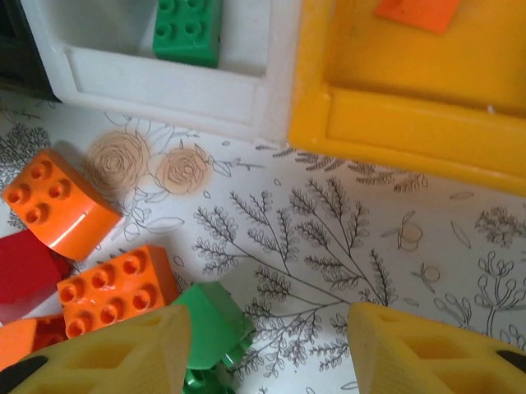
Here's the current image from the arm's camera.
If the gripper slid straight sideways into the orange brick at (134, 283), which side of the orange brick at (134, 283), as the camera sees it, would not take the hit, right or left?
left
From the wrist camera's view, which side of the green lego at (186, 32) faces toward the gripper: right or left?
right
